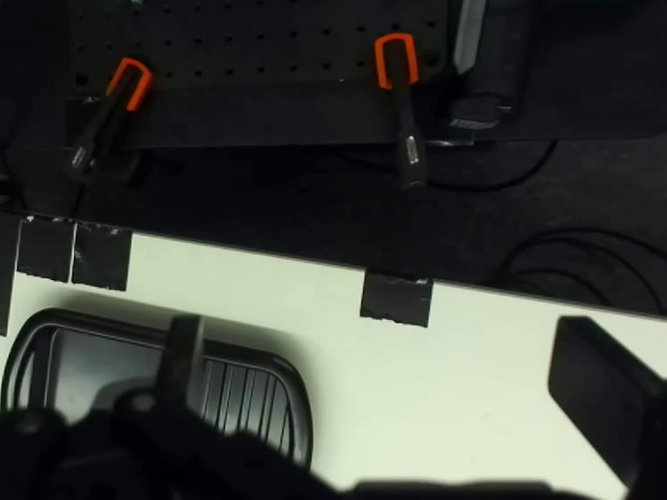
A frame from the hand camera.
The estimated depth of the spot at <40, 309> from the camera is 20.5 inches.
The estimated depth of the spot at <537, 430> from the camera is 19.3 inches.
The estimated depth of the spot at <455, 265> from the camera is 52.1 inches.
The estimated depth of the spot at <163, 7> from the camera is 20.0 inches.
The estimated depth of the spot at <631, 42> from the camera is 19.2 inches.
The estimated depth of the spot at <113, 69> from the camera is 20.4 inches.
